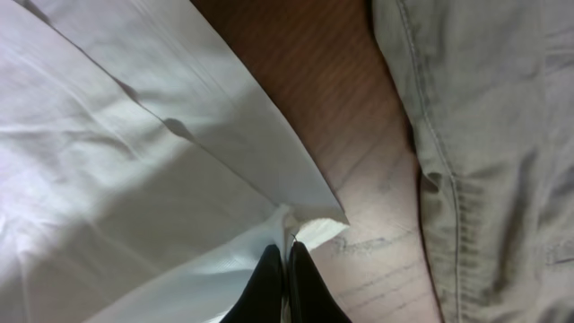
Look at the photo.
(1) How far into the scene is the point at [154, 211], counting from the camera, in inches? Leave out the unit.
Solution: 7.6
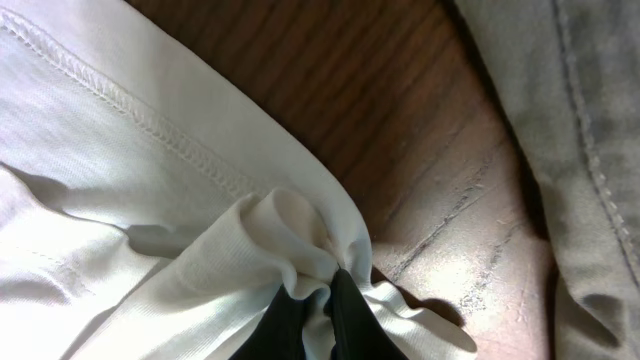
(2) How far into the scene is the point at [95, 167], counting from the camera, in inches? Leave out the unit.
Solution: 3.4
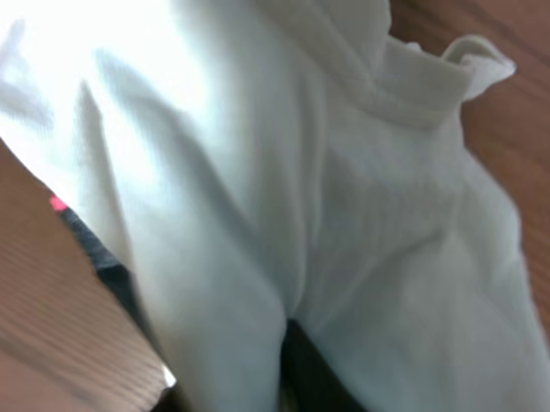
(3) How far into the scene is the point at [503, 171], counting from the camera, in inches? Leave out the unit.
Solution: 12.1
